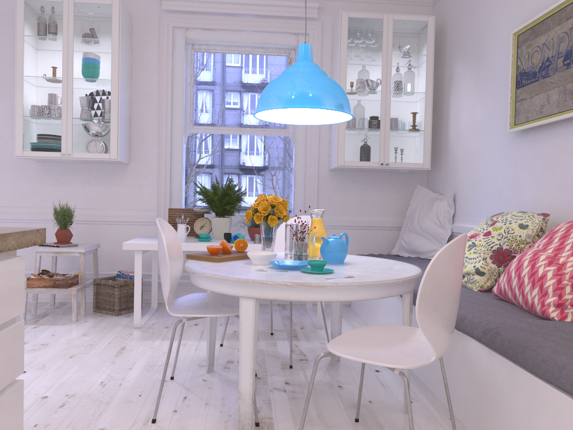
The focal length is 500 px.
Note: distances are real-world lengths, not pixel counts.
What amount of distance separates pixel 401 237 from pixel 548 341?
2887 mm

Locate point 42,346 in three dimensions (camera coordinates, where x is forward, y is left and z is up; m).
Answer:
(3.08, 1.52, -0.81)

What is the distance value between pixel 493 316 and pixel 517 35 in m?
1.90

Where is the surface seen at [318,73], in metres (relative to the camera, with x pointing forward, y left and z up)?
(2.67, -0.17, 0.76)

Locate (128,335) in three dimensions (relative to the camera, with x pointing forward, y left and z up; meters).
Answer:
(3.36, 1.07, -0.82)

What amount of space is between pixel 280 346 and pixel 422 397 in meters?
1.06

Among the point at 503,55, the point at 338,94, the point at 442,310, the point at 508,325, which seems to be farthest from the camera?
the point at 503,55

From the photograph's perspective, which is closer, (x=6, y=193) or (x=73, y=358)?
(x=73, y=358)

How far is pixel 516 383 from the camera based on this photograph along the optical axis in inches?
67.5

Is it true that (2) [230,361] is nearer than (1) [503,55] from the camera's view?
Yes

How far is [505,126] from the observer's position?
3278 millimetres

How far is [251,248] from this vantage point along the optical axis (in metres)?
3.54

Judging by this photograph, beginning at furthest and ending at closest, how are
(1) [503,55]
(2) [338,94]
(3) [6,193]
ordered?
1. (3) [6,193]
2. (1) [503,55]
3. (2) [338,94]

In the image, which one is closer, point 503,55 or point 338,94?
point 338,94

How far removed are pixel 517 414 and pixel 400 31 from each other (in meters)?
3.36

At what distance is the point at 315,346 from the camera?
3220mm

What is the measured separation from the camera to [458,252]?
61.7 inches

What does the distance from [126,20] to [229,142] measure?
3.67m

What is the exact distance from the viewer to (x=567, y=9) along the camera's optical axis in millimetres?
2558

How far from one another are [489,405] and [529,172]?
63.6 inches

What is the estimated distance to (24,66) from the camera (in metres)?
3.97

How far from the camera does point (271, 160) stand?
7879 millimetres

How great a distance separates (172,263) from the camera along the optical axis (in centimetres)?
242
